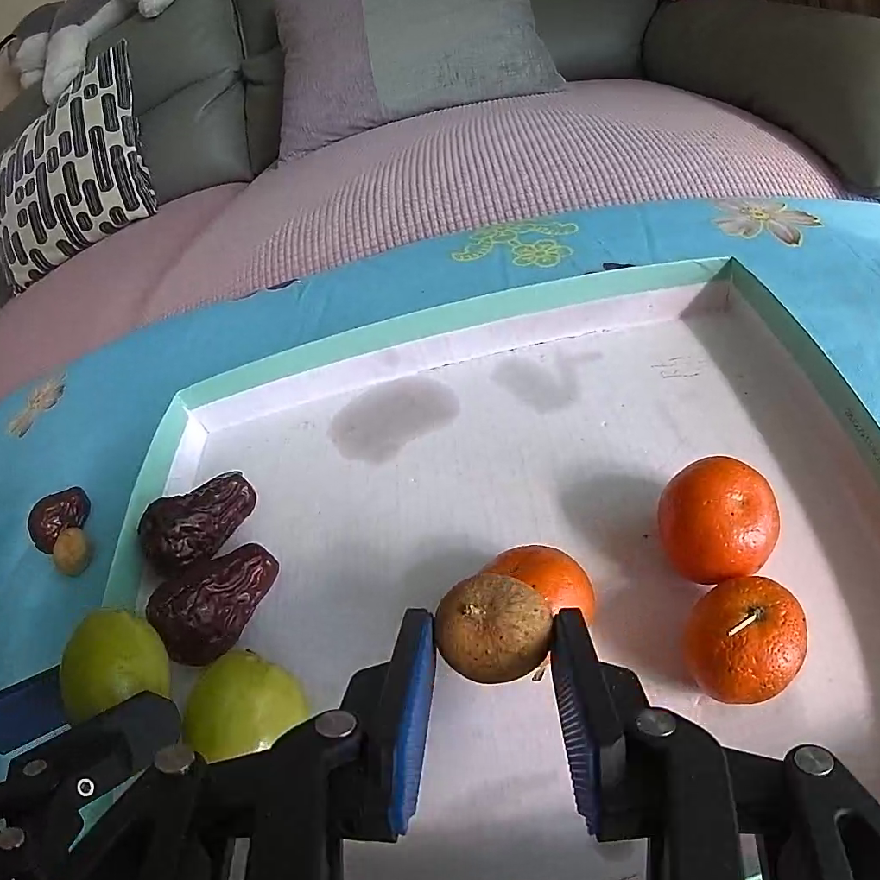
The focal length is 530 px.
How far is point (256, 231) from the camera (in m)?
0.43
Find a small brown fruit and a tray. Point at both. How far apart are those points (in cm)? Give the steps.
Small brown fruit: pixel (491, 621), depth ≈ 10.8 cm
Tray: pixel (405, 450), depth ≈ 21.5 cm
Offset across the image ≈ 5.5 cm
Depth offset = 21.5 - 10.8 = 10.7 cm
Total distance = √(offset across the image² + depth offset²) = √(5.5² + 10.7²) = 12.0 cm
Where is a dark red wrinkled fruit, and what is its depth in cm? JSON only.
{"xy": [199, 613], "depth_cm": 15.9}
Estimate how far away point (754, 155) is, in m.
0.36
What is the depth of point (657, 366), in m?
0.22
